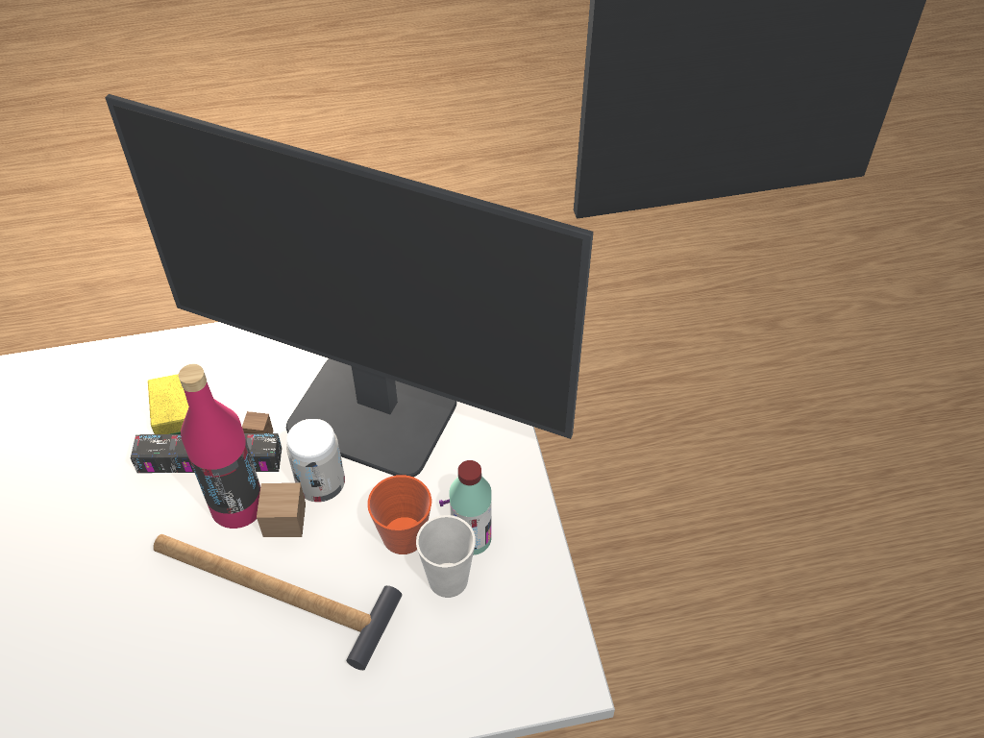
**Question:** quick check: the sponge seen at <166, 405> or the bottle seen at <473, 503> closer to cam?
**Answer:** the bottle

**Question:** So how far away from us is the cup seen at <400, 511> in this picture? [cm] Spell it out.
**Answer:** one hundred fifty-one centimetres

**Question:** Am I right that the block seen at <281, 509> is closer to the camera than the surface at <284, 97>, or not?
**Answer:** yes

**Question:** Calculate the distance from the bottle seen at <473, 503> to the block seen at <281, 509>. [cm] Spell it out.
**Answer:** twenty-seven centimetres

